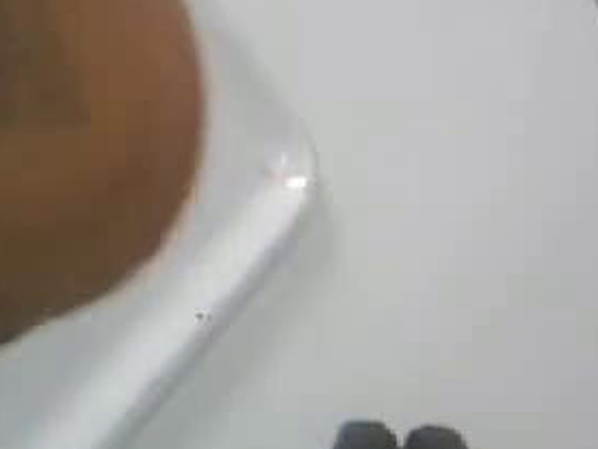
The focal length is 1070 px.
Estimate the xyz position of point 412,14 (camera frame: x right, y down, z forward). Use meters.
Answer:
(0.055, -0.101, 0.512)

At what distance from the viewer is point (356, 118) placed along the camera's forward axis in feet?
1.526

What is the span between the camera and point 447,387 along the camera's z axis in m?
0.459

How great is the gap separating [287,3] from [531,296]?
0.186 meters

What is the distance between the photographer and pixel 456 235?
489 millimetres

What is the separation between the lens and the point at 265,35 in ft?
1.447

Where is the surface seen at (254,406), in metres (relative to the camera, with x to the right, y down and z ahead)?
(-0.016, 0.066, 0.388)

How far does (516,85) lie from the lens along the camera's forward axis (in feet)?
1.821

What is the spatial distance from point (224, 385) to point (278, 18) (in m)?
0.158

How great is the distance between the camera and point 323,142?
1.465 ft

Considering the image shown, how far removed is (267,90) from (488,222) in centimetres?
14.2

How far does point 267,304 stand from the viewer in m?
0.404

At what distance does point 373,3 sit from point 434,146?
0.072m

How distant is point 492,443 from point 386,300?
0.277 feet

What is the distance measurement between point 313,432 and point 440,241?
12.1cm

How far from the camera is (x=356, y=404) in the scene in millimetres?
421

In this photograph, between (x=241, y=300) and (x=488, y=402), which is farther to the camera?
(x=488, y=402)

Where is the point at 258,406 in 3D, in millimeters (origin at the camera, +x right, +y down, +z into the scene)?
(-14, 66, 389)

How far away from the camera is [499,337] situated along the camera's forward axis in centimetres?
49.1
